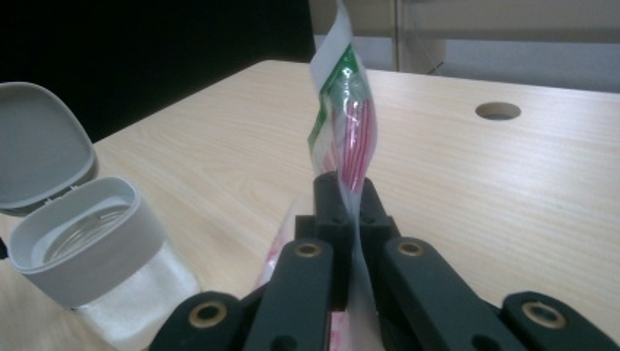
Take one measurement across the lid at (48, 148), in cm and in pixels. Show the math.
Actual size ≈ 7.5 cm
Edges: (48, 91), (48, 199)
Apparent size = 199 - 91 = 108 px
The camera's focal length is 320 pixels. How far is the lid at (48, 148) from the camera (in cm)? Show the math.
Distance = focal length × actual size / apparent size = 320 × 7.5 / 108 = 22.2 cm
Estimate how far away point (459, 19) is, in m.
1.474
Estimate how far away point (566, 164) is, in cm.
29.8
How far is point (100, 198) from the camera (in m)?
0.232
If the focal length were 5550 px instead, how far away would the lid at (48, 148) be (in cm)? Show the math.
Distance = focal length × actual size / apparent size = 5550 × 7.5 / 108 = 385.4 cm
